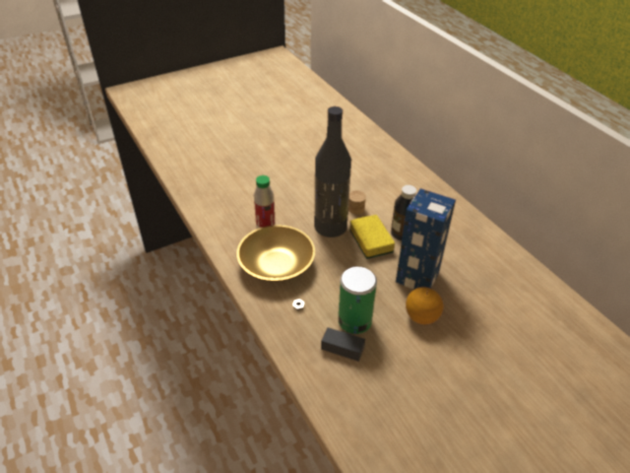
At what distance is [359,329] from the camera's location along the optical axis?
1.075 metres

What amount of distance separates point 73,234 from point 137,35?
3.131 feet

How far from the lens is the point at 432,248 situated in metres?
1.080

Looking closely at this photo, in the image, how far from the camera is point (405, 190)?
121.0cm

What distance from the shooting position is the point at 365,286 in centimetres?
101.5

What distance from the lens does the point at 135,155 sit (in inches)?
76.94

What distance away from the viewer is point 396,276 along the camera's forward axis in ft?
3.851

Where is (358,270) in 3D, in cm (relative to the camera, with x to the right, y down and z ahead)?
(8.0, 6.2, 104.3)

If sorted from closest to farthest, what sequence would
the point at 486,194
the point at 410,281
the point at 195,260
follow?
the point at 410,281 < the point at 486,194 < the point at 195,260

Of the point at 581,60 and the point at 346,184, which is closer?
the point at 346,184

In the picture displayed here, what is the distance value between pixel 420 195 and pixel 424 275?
16.3 centimetres

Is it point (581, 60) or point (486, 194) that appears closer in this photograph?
point (486, 194)

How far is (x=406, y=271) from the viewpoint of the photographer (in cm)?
115.1

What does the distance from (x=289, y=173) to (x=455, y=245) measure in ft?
1.489

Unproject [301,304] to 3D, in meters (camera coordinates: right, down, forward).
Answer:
(-0.026, 0.134, 1.127)

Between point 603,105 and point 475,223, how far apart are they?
2.235m

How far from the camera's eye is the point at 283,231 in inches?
49.40
